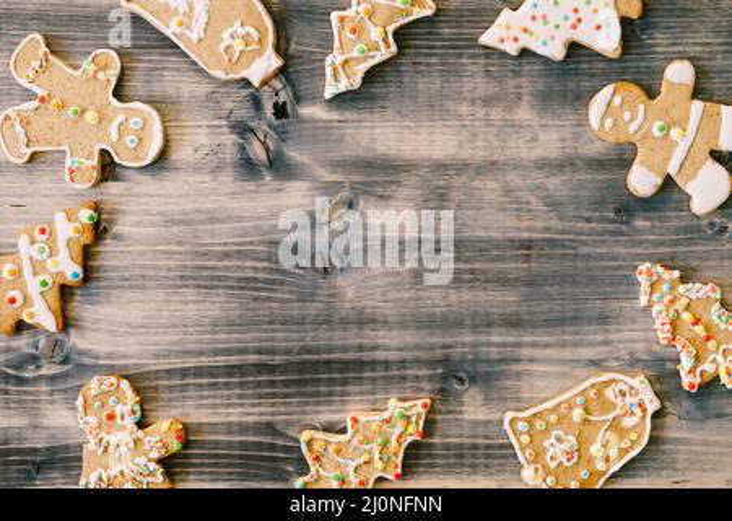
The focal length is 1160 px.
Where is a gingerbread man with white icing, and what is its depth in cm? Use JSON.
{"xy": [122, 438], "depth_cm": 64.8}
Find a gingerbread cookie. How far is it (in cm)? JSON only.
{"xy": [583, 432], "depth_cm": 65.2}
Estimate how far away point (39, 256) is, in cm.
64.7
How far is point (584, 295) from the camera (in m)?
0.656
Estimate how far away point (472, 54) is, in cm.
64.9
